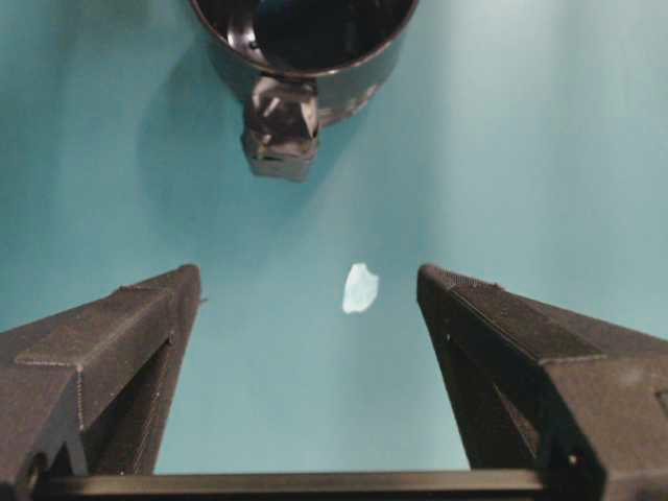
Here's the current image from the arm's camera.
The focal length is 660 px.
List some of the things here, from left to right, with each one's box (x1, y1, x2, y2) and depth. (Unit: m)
- black mug: [190, 0, 419, 182], 0.252 m
- white fragment: [342, 263, 380, 314], 0.250 m

